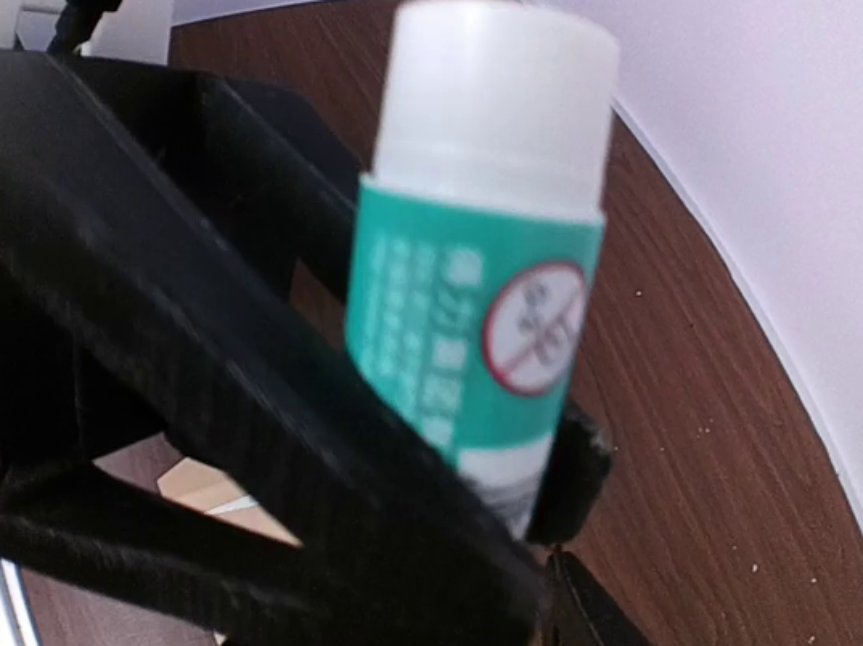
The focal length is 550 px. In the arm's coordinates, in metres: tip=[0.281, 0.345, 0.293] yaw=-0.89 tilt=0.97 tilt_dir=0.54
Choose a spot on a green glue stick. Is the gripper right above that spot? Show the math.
Green glue stick: pixel (478, 222)
Spot straight below the gripper: (352, 584)
Offset right in the image ≈ -0.012 m (as if seen from straight overhead; perspective puts the point's pixel right of the landing spot)
Offset up in the image ≈ 0.022 m
Image right, in the arm's axes = (cos(yaw), sin(yaw)) = (cos(-0.89), sin(-0.89)) = (0.629, -0.777)
Image up, in the arm's axes = (-sin(yaw), cos(yaw)) = (0.777, 0.629)
Move = offset right × image right + offset up × image up = -0.012 × (0.629, -0.777) + 0.022 × (0.777, 0.629) = (0.010, 0.023) m
Target = tip + move = (0.281, 0.345) + (0.010, 0.023) = (0.291, 0.368) m
Distance to move = √(0.010² + 0.023²) = 0.025 m
Lined up (within 0.02 m)? 0.025 ≥ 0.02, so no
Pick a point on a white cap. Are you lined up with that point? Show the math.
White cap: pixel (497, 116)
Spot straight below the gripper: (352, 584)
Offset right in the image ≈ -0.011 m (as if seen from straight overhead; perspective puts the point's pixel right of the landing spot)
Offset up in the image ≈ 0.028 m
Image right, in the arm's axes = (cos(yaw), sin(yaw)) = (cos(-0.89), sin(-0.89)) = (0.629, -0.777)
Image up, in the arm's axes = (-sin(yaw), cos(yaw)) = (0.777, 0.629)
Move = offset right × image right + offset up × image up = -0.011 × (0.629, -0.777) + 0.028 × (0.777, 0.629) = (0.015, 0.026) m
Target = tip + move = (0.281, 0.345) + (0.015, 0.026) = (0.296, 0.371) m
Distance to move = √(0.015² + 0.026²) = 0.030 m
Lined up (within 0.02 m)? 0.030 ≥ 0.02, so no
